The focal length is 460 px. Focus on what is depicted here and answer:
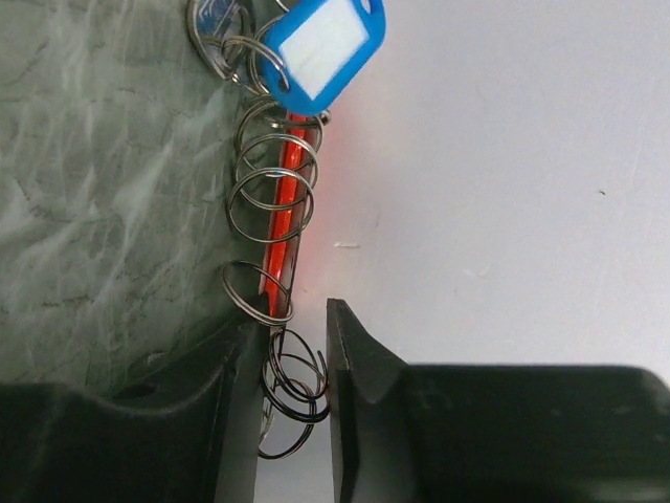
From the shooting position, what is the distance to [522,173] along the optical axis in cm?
17.5

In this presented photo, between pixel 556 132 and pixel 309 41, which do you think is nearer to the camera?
pixel 309 41

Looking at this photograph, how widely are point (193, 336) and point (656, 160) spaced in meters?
0.165

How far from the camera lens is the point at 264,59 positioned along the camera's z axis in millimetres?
109

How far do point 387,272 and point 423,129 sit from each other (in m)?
0.060

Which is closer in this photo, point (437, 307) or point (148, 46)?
point (148, 46)

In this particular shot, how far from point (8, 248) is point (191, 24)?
57 mm

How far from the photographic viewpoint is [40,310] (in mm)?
72

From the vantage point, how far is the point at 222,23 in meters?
0.100

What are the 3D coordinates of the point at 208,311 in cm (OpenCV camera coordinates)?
(-3.5, 1.6, 12.3)

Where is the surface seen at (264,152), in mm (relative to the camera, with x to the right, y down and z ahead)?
(-20, -28, 130)

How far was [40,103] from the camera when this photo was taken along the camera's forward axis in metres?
0.065

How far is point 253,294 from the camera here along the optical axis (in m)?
0.144

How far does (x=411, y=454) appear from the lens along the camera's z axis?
0.037 metres

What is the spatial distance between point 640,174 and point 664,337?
0.192ft

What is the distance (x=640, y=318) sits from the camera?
167 millimetres

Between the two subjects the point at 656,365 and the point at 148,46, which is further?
the point at 656,365

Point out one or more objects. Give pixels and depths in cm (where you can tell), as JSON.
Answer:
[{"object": "blue tag", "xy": [321, 40], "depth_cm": 11.5}, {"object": "edge-side keyring", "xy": [272, 210]}]
